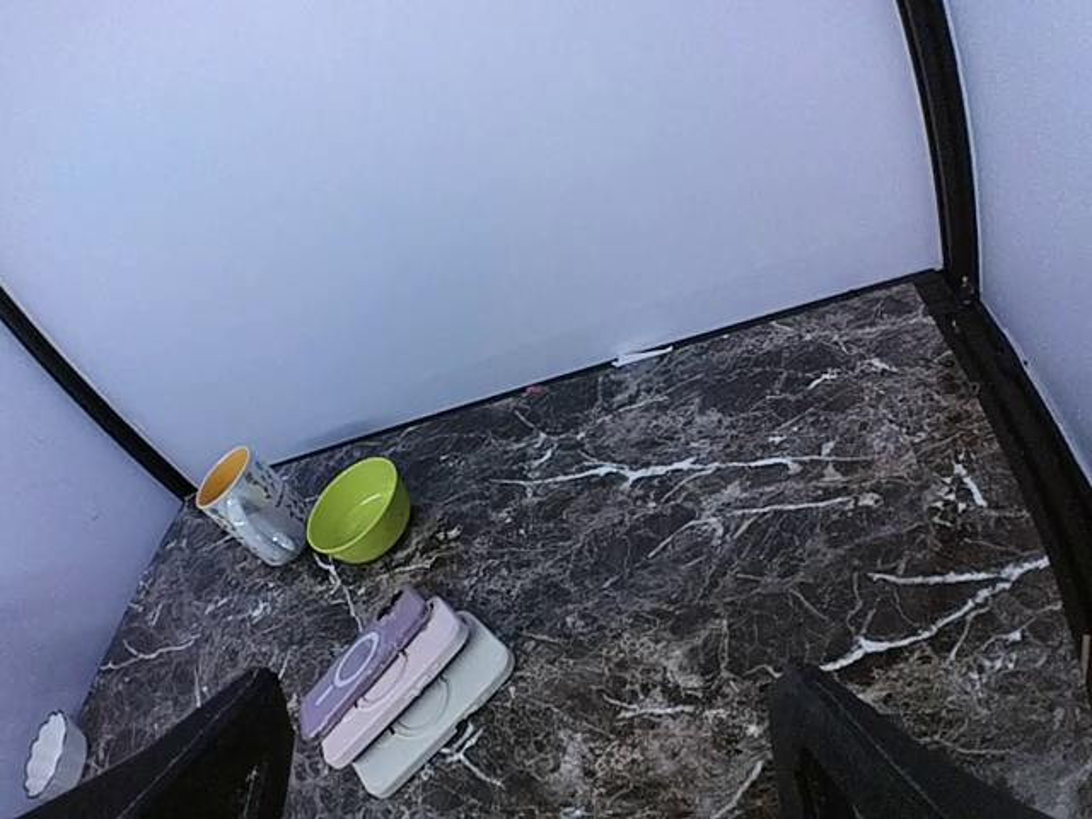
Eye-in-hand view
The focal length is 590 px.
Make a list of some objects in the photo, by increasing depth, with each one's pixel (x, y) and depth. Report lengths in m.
1. white cup: [241, 493], 0.545 m
2. green cup: [364, 511], 0.578 m

